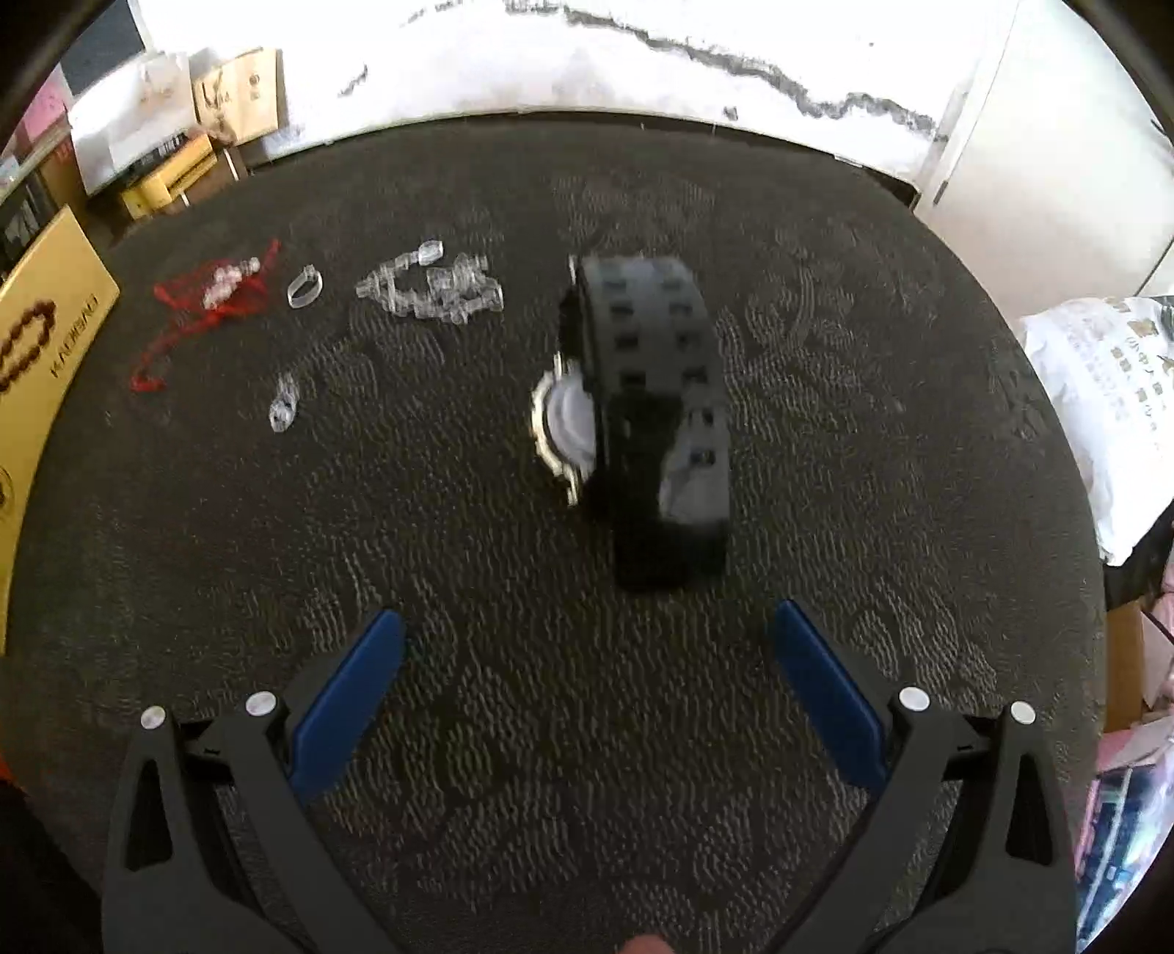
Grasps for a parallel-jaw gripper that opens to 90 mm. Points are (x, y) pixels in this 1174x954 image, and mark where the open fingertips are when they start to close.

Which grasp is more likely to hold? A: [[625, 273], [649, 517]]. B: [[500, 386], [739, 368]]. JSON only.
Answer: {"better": "B", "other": "finger_hits_object"}

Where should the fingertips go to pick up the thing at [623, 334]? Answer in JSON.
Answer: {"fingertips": [[534, 459], [737, 443]]}

